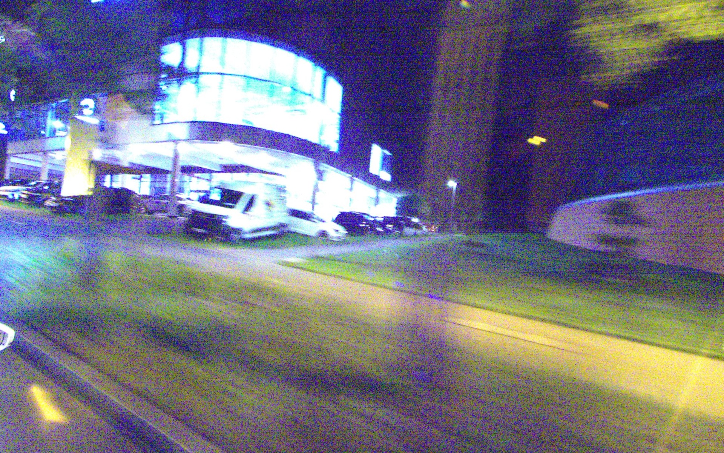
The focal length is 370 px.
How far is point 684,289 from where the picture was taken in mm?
9941

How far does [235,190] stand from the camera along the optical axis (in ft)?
48.9

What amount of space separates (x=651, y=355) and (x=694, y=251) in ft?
39.0

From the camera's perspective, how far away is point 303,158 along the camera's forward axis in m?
24.6

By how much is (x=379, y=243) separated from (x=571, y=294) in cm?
1325

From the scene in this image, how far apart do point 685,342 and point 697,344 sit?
0.19m

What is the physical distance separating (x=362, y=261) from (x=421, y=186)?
39.1 meters

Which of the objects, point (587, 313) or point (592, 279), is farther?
point (592, 279)

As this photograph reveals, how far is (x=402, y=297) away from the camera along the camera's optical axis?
781 cm

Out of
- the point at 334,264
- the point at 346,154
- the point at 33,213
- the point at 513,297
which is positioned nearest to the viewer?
the point at 513,297

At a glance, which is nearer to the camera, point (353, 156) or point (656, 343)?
point (656, 343)

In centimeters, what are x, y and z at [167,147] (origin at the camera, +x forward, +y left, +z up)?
(2770, 1455, 638)

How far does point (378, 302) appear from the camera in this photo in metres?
6.99

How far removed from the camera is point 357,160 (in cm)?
3064

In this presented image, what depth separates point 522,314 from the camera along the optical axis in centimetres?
721

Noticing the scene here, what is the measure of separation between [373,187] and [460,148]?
3236 cm

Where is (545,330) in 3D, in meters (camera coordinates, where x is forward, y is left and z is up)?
(6.30, -3.08, -1.53)

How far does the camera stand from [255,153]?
27.3 meters

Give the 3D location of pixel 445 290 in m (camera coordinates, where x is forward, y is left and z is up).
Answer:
(2.90, -0.64, -0.41)

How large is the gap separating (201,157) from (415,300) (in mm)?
27902

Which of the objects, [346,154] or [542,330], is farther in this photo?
[346,154]

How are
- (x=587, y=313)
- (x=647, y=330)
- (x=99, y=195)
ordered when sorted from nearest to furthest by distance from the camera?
(x=99, y=195)
(x=647, y=330)
(x=587, y=313)

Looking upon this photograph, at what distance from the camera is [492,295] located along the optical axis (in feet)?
28.1
